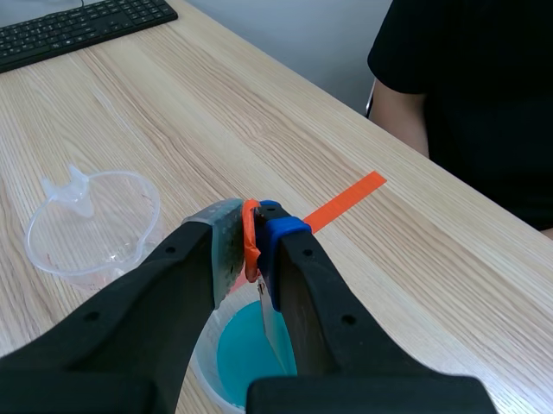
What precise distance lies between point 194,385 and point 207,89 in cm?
38.4

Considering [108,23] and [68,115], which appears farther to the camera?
[108,23]

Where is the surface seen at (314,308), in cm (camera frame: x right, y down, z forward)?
(0.7, 2.1, 6.9)

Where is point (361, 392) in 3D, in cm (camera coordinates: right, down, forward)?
(1.0, 2.4, 4.3)

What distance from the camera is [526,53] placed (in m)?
0.38

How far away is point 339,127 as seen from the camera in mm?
432

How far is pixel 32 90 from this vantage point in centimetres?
48.6

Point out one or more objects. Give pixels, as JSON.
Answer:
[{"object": "orange-red tie", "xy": [251, 237]}]

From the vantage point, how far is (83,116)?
1.476ft

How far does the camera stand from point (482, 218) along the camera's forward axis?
0.34 m

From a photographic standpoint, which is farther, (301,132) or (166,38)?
(166,38)

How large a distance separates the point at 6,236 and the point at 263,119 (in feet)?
1.02

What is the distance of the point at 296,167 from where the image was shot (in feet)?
1.28

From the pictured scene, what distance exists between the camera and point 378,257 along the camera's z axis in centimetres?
31.8

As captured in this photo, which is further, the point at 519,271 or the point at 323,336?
the point at 519,271

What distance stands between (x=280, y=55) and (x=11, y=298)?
72.1 centimetres

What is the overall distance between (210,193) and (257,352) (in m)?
0.19

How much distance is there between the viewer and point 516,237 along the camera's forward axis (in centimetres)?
33.0
